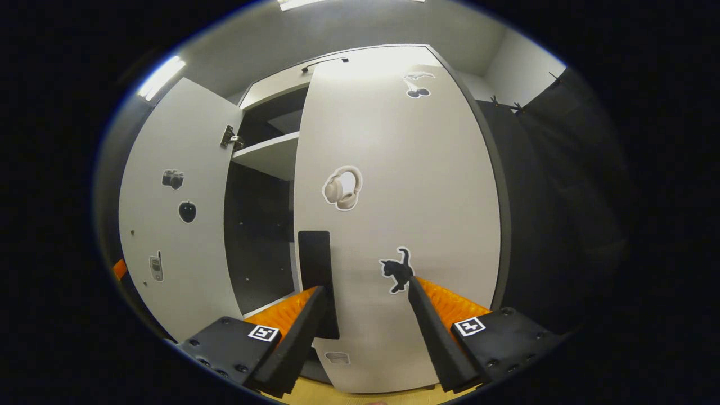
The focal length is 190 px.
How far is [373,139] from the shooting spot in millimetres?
213

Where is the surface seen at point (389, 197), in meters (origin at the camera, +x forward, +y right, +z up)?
(0.199, 0.032, 0.012)

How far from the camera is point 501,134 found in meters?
0.639

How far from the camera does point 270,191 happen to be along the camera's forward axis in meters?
0.515

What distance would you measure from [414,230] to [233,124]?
1.562 ft

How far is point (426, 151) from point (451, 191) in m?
0.063

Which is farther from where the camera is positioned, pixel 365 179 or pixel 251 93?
pixel 251 93

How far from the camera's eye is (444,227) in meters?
0.184

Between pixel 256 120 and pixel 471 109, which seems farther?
pixel 256 120

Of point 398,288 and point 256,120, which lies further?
point 256,120

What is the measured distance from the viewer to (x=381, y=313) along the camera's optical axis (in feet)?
0.591

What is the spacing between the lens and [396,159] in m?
0.204

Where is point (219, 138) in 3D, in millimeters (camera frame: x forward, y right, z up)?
(282, -320, 176)

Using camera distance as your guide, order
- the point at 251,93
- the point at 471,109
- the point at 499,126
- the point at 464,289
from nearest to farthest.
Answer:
the point at 464,289, the point at 471,109, the point at 251,93, the point at 499,126

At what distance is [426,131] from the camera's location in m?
0.202

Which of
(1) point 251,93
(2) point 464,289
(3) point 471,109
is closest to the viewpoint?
(2) point 464,289

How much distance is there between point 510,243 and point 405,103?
259 millimetres

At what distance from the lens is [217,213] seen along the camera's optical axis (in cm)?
29.8

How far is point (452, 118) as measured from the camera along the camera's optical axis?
7.79 inches

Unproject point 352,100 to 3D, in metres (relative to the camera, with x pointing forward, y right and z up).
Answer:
(0.229, -0.012, 0.183)

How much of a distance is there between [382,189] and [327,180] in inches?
2.71

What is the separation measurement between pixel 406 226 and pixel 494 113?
3.373 feet

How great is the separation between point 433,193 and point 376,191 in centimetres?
6.6
